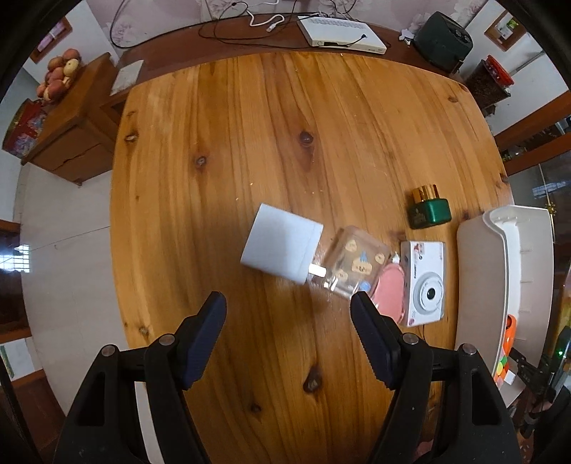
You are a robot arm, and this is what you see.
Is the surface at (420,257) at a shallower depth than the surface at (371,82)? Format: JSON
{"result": true}
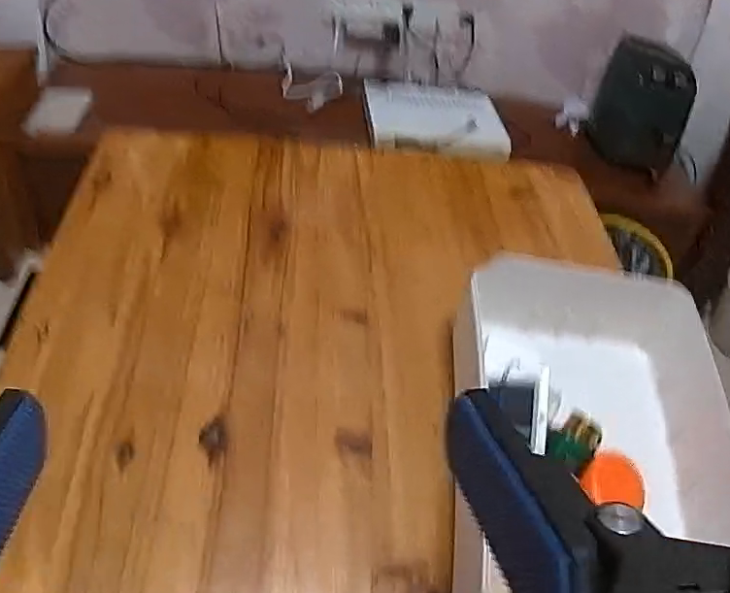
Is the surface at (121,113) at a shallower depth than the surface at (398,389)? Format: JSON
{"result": false}
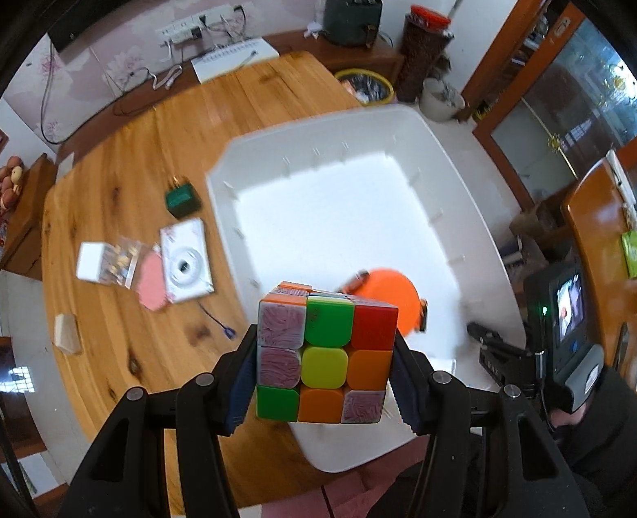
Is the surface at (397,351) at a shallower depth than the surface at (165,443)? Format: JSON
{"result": true}
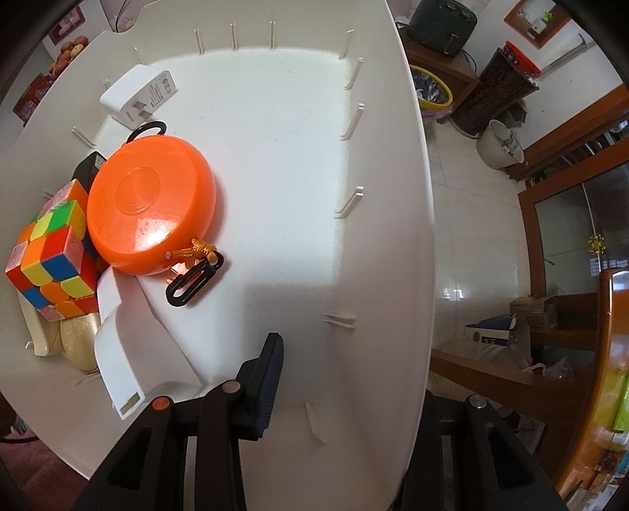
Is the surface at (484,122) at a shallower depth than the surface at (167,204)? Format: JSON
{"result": false}
